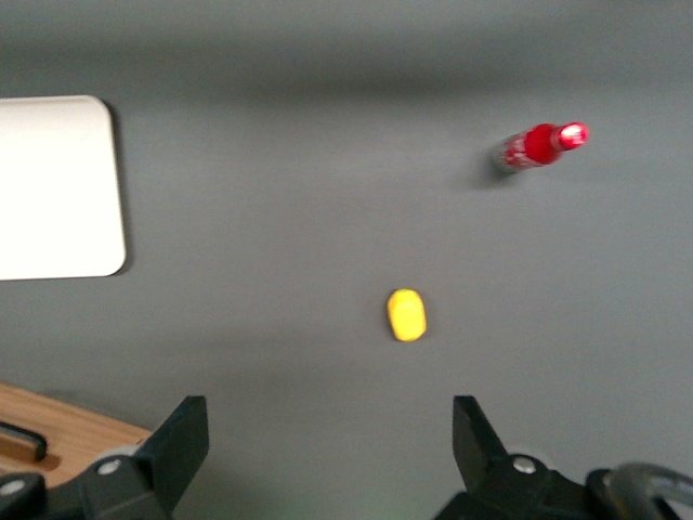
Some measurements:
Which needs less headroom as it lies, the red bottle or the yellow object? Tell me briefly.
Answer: The yellow object is less tall.
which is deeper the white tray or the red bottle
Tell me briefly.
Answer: The white tray, by depth.
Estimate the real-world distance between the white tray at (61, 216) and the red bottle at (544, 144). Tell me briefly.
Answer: Around 68.2 cm, point to point.
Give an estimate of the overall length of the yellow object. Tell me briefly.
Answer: It measures roughly 7.6 cm.
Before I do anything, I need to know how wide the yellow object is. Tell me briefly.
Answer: I'd say 5.3 cm.
